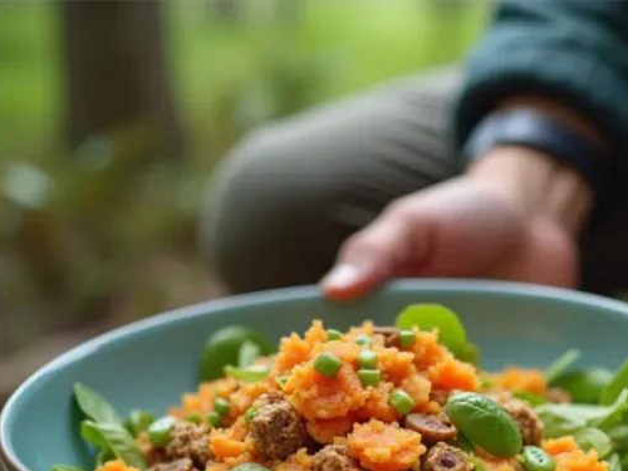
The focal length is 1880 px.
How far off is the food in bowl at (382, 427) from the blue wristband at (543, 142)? My estimate is 27.3 cm.
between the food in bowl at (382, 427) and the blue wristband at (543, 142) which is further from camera I think the blue wristband.
